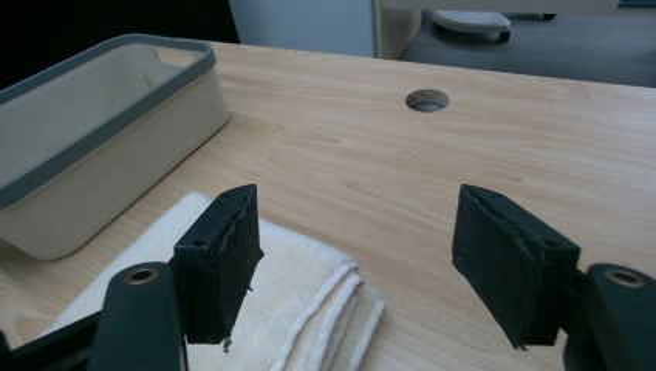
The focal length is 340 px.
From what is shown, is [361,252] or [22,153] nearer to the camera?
[361,252]

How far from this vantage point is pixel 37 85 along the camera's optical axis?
38.5 cm

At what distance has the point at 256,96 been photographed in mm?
454

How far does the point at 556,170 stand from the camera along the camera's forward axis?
0.286 meters

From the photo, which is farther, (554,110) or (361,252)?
(554,110)

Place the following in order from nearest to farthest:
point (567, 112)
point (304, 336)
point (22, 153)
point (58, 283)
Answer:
1. point (304, 336)
2. point (58, 283)
3. point (567, 112)
4. point (22, 153)

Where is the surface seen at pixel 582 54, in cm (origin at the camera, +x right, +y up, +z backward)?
(112.4, 57.5, -147.0)

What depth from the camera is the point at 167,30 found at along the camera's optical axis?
117.6 cm

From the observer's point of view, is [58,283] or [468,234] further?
[58,283]

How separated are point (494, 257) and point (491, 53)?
5.927 feet

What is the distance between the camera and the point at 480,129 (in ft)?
1.109

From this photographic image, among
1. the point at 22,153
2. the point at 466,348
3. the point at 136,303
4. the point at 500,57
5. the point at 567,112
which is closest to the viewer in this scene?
the point at 136,303

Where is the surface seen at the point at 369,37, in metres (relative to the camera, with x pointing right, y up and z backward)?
(0.181, 0.642, -1.462)

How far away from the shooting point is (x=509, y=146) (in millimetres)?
315

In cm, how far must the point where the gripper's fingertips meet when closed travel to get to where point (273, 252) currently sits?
10.9

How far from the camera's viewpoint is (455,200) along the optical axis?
279 millimetres

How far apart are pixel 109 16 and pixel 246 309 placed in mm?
1177

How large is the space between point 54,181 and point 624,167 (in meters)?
0.461

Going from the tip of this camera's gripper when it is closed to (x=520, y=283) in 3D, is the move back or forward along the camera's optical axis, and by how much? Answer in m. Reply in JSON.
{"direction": "back", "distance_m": 0.043}

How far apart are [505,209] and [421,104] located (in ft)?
1.066

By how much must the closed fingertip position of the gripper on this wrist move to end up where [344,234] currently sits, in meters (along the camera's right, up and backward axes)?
(0.005, -0.033, -0.160)

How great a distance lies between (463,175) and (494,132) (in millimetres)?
72

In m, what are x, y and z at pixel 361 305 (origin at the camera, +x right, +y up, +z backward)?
(0.020, -0.072, -0.201)

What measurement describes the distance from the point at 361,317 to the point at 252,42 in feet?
5.630

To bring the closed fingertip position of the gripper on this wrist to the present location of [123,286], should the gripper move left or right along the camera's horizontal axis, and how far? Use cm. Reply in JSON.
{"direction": "left", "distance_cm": 4.6}

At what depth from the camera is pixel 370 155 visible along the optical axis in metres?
0.335

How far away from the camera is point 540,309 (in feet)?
0.220
